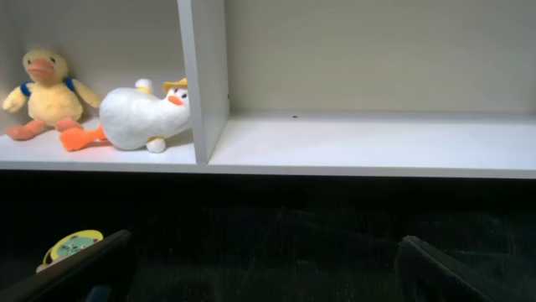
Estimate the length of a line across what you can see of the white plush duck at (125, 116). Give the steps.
True size ≈ 7.4 cm
Edges: (125, 88), (125, 149)
Size in pixels = 149 - 88 = 61 px
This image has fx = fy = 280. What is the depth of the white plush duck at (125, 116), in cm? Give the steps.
Depth = focal length · true size / size in pixels = 280 · 7.4 / 61 = 34.0 cm
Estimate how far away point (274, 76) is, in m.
0.45
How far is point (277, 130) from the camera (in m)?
0.40
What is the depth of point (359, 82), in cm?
45.0
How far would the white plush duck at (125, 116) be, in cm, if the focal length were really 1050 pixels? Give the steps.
Depth = focal length · true size / size in pixels = 1050 · 7.4 / 61 = 127.4 cm
